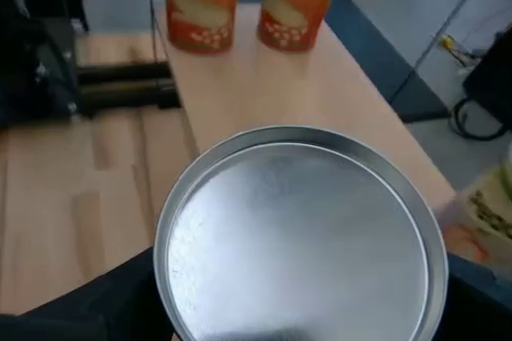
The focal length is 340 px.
Operator: Tell me how the hand must move, in its own frame, to be at the orange can at 201,19.
Robot: 6.2 centimeters to the left, then 9.1 centimeters up, then 22.7 centimeters forward.
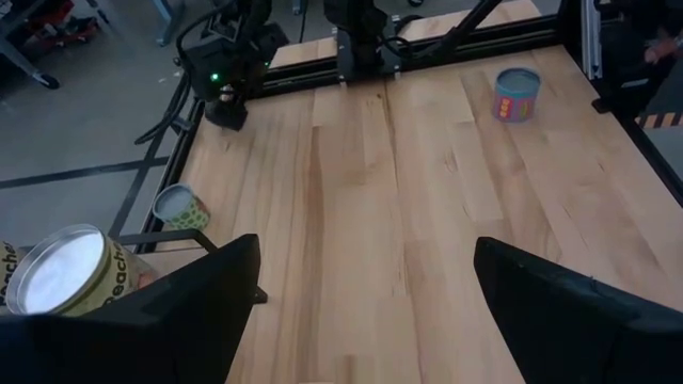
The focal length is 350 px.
Operator: Tell me how the hand must move, in its own frame, to be at the silver-topped can at 79,271.
Robot: 18.6 centimeters to the left, then 7.0 centimeters down, then 9.9 centimeters forward.
